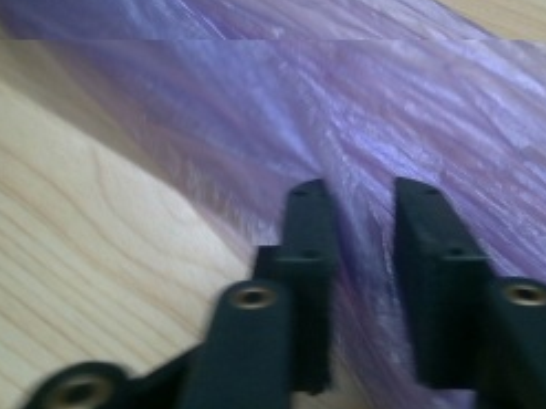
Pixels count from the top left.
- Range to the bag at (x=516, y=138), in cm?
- About 14.0 cm
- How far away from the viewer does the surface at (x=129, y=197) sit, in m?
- About 0.136 m
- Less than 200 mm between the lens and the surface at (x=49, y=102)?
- Yes
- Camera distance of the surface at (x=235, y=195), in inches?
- About 4.8 in
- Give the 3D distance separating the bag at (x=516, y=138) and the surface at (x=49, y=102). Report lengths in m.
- About 0.142 m
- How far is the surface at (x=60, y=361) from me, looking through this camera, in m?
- About 0.115 m
